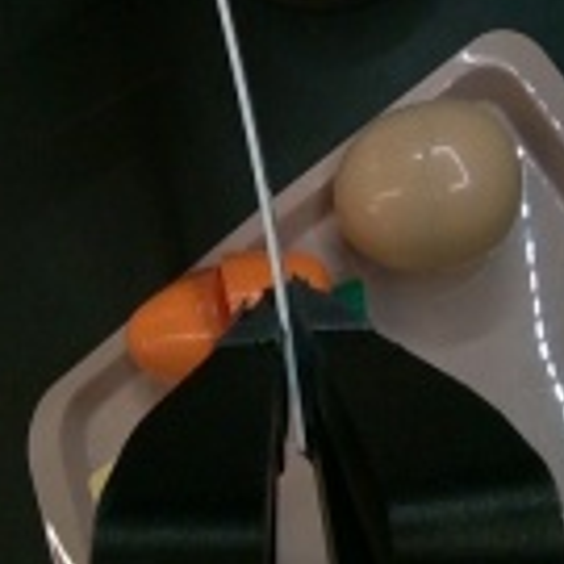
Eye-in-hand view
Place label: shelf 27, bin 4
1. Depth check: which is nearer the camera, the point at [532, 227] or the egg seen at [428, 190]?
the egg seen at [428, 190]
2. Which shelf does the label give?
Shelf 27.
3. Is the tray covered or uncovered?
Uncovered.
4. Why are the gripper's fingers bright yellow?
They aren't yellow; they're black.
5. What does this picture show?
A black gripper reaches over a pale tray holding an orange toy-like item and a smooth tan, egg-shaped object, with a thin light-coloured rod crossing the view.
